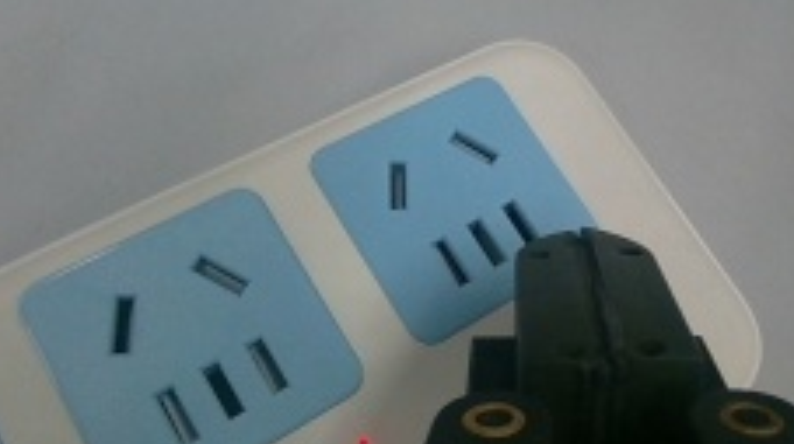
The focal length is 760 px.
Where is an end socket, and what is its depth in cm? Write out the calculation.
Pixel: (452, 201)
Opposite edges: (366, 256), (541, 147)
Span in the image = √((541 − 366)² + (256 − 147)²) = 206 px
Actual span ≈ 3.3 cm
Distance = focal length × actual span ÷ span in the image = 760 × 3.3 ÷ 206 = 12.2 cm
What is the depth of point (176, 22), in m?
0.149
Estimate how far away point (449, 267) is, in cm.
11.1
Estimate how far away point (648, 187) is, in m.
0.122
